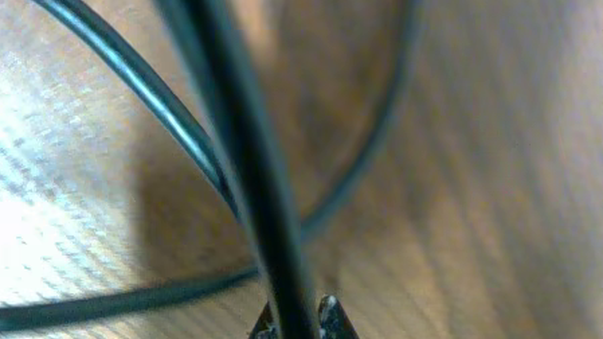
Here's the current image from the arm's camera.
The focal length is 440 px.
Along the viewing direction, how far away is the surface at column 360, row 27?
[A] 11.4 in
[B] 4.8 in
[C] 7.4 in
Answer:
B
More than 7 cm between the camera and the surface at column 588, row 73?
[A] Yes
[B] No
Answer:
A
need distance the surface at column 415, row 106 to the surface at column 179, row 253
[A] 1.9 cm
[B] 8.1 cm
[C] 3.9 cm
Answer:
B
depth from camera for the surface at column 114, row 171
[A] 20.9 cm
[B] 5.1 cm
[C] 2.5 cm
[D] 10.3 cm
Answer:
D
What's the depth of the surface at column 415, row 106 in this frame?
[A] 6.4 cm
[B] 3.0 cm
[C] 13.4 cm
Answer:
C
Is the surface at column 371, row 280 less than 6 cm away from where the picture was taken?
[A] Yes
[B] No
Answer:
B
